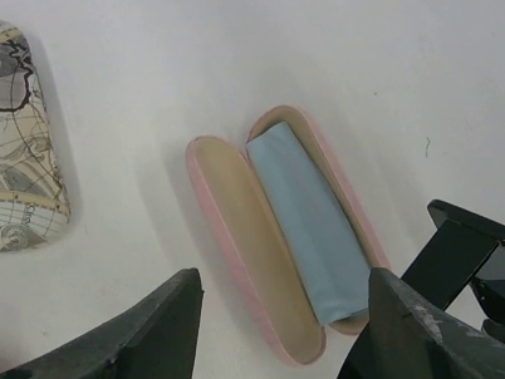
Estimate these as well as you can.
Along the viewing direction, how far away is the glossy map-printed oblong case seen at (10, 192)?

0.291 m

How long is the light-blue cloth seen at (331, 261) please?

0.137 m

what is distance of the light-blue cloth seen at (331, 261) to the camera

0.324 m

